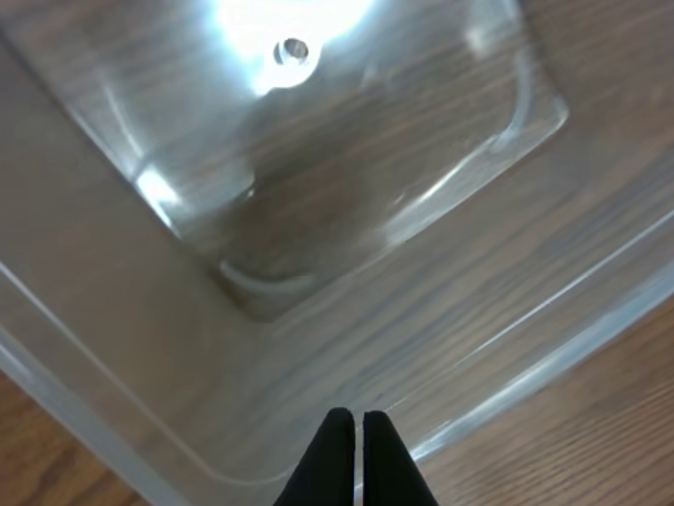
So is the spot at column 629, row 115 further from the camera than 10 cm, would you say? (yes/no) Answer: yes
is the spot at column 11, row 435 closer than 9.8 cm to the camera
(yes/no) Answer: no
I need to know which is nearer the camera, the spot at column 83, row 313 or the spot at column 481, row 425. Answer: the spot at column 83, row 313
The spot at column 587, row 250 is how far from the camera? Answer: 21.2 cm
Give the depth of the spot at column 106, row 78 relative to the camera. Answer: 17.8 cm
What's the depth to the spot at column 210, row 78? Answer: 18.1 cm
